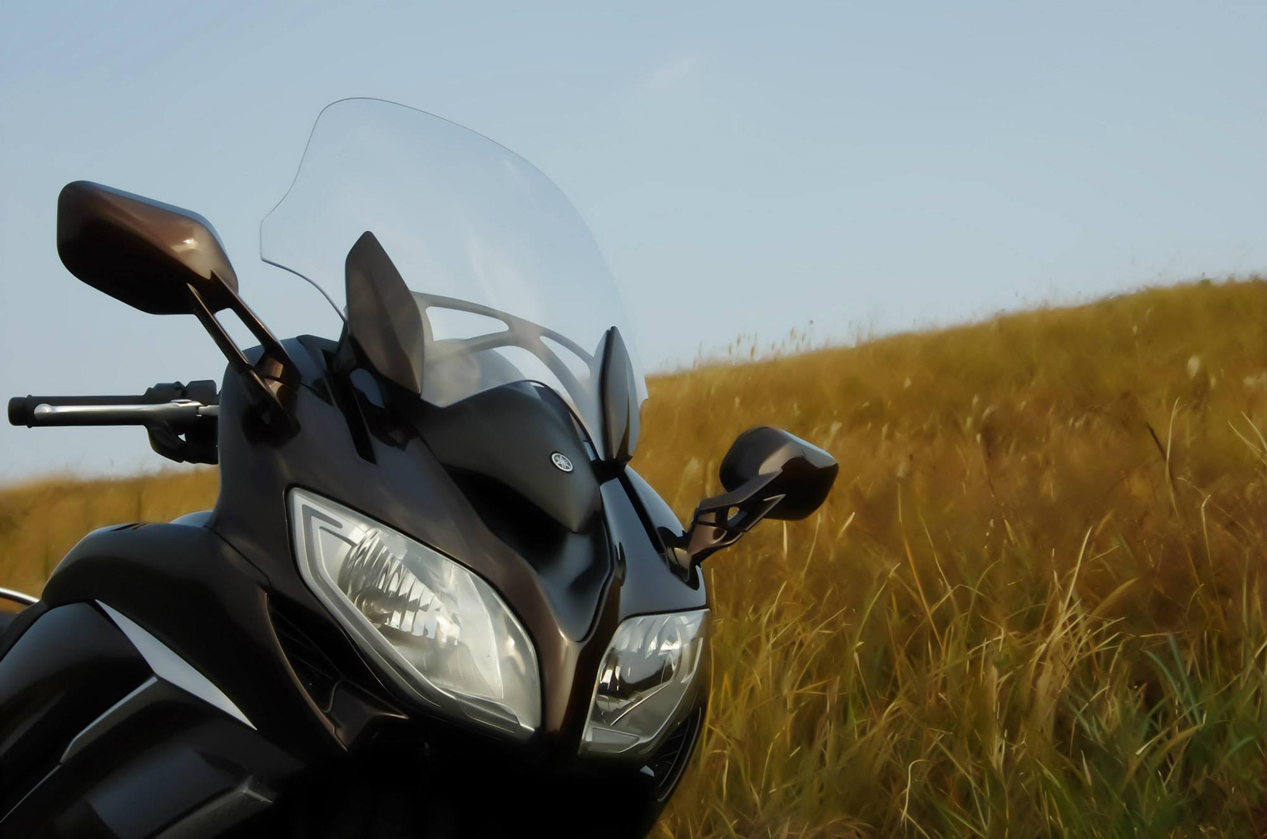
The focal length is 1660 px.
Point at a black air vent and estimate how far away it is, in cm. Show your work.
Position in the image: (306, 660)
Opposite edges: (273, 608), (332, 702)
Apparent size = √((332 − 273)² + (702 − 608)²) = 111 px
Real size ≈ 9.3 cm
Depth = focal length × real size / apparent size = 1660 × 9.3 / 111 = 139.1 cm
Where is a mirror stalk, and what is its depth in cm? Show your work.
Position in the image: (265, 369)
Opposite edges: (190, 283), (294, 428)
Apparent size = √((294 − 190)² + (428 − 283)²) = 178 px
Real size ≈ 16.0 cm
Depth = focal length × real size / apparent size = 1660 × 16.0 / 178 = 149.2 cm
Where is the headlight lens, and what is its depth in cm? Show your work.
Position in the image: (419, 616)
Opposite edges: (290, 504), (538, 717)
Apparent size = √((538 − 290)² + (717 − 504)²) = 327 px
Real size ≈ 26.8 cm
Depth = focal length × real size / apparent size = 1660 × 26.8 / 327 = 136.0 cm
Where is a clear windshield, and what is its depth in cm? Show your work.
Position in the image: (453, 251)
Opposite edges: (309, 141), (643, 388)
Apparent size = √((643 − 309)² + (388 − 141)²) = 415 px
Real size ≈ 41.2 cm
Depth = focal length × real size / apparent size = 1660 × 41.2 / 415 = 164.8 cm
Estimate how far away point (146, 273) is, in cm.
145.7
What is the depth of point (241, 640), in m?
1.417
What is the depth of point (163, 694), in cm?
145.0
